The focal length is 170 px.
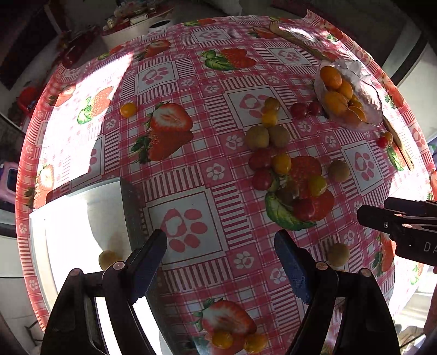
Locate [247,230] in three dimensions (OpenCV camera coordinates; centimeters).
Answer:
(2.6, 4.3, 15.9)

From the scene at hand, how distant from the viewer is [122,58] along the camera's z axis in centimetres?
25.4

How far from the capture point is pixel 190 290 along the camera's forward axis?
144 mm

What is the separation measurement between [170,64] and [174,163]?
0.651 feet

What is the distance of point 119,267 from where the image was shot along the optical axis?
0.221 ft

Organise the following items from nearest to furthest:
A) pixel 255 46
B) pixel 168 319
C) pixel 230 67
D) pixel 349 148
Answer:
pixel 168 319
pixel 349 148
pixel 230 67
pixel 255 46

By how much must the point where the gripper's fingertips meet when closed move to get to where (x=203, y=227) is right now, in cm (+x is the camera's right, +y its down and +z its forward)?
(-1.6, 0.6, 3.1)

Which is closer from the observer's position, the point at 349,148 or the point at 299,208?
the point at 299,208

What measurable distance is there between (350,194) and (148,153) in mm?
252

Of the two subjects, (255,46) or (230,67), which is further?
(255,46)

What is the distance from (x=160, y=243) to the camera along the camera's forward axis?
0.100m

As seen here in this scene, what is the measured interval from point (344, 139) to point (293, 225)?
0.488ft

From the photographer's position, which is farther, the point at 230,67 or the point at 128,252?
the point at 230,67

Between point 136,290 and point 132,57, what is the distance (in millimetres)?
410

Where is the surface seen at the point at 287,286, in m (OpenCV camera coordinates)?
(0.069, 0.103, 0.142)

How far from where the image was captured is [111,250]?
0.496ft

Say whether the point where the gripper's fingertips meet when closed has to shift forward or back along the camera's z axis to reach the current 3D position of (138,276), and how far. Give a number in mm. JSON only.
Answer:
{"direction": "back", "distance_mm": 63}

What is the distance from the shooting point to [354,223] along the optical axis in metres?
0.155

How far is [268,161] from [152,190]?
0.125 meters

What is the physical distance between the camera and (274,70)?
0.723 ft

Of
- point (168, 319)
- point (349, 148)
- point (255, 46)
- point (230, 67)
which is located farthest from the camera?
point (255, 46)

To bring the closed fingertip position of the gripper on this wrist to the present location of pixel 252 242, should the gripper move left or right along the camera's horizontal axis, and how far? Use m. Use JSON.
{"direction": "right", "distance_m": 0.031}

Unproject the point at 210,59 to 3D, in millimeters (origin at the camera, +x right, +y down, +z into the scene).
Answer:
(-17, -217, 230)

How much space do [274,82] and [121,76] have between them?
281 mm

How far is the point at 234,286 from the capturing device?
145 mm

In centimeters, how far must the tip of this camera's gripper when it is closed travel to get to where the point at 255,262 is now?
5.6

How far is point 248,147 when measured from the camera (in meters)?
0.182
